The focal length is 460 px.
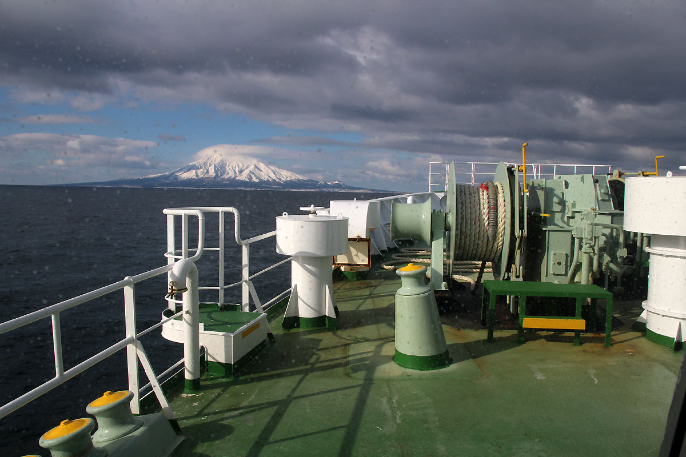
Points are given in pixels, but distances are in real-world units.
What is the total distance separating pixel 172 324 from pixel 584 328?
4.67 metres

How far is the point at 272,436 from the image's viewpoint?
3586 millimetres

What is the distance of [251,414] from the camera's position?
155 inches

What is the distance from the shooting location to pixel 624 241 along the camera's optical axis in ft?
26.6

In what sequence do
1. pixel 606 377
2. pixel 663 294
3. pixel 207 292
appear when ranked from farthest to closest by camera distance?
pixel 207 292, pixel 663 294, pixel 606 377

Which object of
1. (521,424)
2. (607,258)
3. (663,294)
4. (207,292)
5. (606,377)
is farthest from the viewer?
(207,292)

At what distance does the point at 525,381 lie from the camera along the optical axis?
4.63 metres

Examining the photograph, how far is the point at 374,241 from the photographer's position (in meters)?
11.8

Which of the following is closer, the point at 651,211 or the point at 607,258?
the point at 651,211

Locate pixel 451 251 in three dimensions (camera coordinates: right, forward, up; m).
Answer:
(1.57, 6.68, -0.33)

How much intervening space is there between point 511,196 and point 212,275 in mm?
19136

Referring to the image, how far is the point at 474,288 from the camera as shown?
812 cm

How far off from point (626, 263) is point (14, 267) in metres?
32.0

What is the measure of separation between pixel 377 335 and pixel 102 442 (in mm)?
3757

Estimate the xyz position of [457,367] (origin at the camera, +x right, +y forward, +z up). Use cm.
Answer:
(123, 498, -149)

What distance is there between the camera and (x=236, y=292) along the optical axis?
21.7m

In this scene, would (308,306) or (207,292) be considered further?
(207,292)

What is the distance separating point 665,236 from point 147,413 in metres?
5.96

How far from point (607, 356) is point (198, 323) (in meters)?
4.51

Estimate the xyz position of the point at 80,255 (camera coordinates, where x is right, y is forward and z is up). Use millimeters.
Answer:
(-18686, 33031, -1932)

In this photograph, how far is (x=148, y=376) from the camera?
147 inches

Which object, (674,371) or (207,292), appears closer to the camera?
(674,371)

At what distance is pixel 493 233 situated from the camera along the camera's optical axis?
6.62 metres
